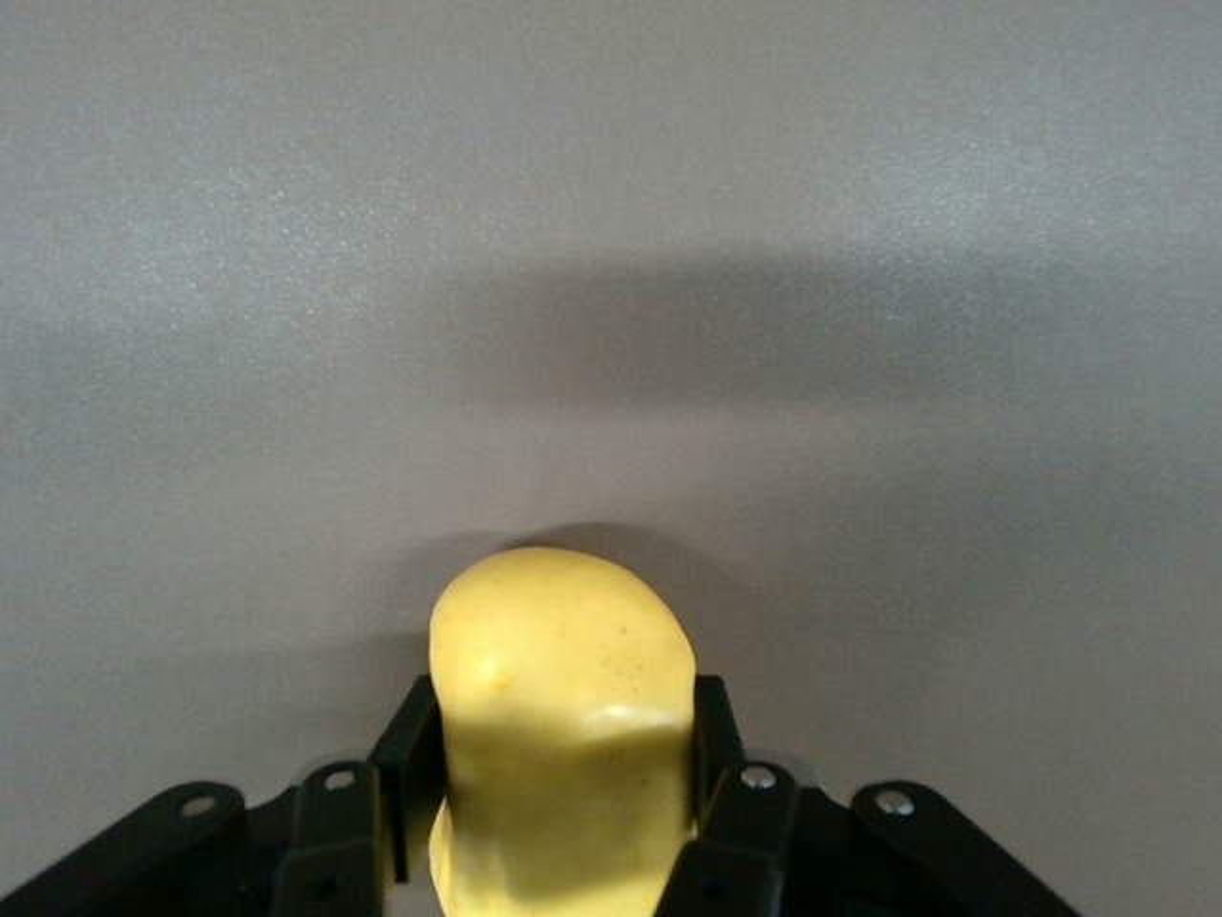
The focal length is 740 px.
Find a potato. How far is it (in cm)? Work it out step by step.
Position in the image: (558, 711)
Endpoints: (443, 731), (694, 731)
Size in the image = 694 - 443 = 251 px
Physical size ≈ 4.6 cm
Distance from the camera = focal length × physical size / size in the image = 740 × 4.6 / 251 = 13.6 cm
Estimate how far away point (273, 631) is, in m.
0.16
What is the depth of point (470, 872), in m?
0.13
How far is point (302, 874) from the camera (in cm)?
8.8
